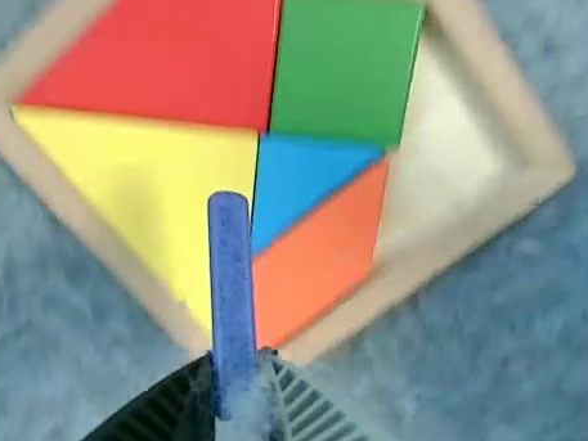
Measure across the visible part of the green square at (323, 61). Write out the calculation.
Real span: about 3.5 cm
Endpoints: (276, 55), (411, 74)
Span in pixels = sqrt((411 - 276)^2 + (74 - 55)^2) = 136 px
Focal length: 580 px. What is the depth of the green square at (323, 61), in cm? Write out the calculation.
Depth = focal length * real span / span in pixels = 580 * 3.5 / 136 = 14.9 cm
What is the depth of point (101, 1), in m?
0.150
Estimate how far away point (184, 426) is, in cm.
10.8
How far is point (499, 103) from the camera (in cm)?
15.4
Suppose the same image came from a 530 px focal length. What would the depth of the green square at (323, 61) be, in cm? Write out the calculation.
Depth = focal length * real span / span in pixels = 530 * 3.5 / 136 = 13.6 cm
